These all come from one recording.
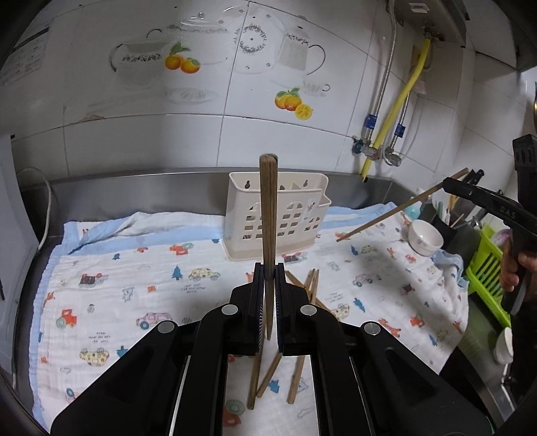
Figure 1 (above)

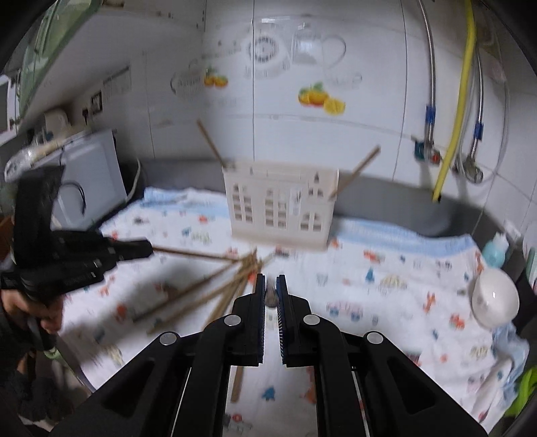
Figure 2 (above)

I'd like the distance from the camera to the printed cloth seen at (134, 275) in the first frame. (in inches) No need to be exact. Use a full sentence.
The printed cloth seen at (134, 275) in the first frame appears at a camera distance of 11 inches.
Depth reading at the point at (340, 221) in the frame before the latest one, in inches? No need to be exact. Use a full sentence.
The point at (340, 221) in the frame before the latest one is at a depth of 22 inches.
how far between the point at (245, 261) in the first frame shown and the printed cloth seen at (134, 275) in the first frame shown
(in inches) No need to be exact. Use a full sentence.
From the point at (245, 261) in the first frame shown to the printed cloth seen at (134, 275) in the first frame shown it is 8 inches.
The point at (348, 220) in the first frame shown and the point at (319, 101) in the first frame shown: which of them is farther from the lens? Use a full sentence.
For the point at (348, 220) in the first frame shown versus the point at (319, 101) in the first frame shown, the deeper object is the point at (348, 220) in the first frame shown.
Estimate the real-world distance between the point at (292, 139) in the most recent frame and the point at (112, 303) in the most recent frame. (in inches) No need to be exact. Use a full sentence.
Going straight from the point at (292, 139) in the most recent frame to the point at (112, 303) in the most recent frame covers 19 inches.
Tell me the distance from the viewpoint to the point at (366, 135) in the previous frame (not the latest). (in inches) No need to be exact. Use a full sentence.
The camera depth at the point at (366, 135) in the previous frame (not the latest) is 19 inches.
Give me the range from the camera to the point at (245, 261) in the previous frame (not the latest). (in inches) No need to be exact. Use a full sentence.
The camera depth at the point at (245, 261) in the previous frame (not the latest) is 14 inches.
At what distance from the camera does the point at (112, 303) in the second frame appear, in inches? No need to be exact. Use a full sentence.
Measured from the camera, the point at (112, 303) in the second frame is 10 inches away.
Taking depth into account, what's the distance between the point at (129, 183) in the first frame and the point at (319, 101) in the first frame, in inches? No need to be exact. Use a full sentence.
The real-world distance between the point at (129, 183) in the first frame and the point at (319, 101) in the first frame is approximately 17 inches.
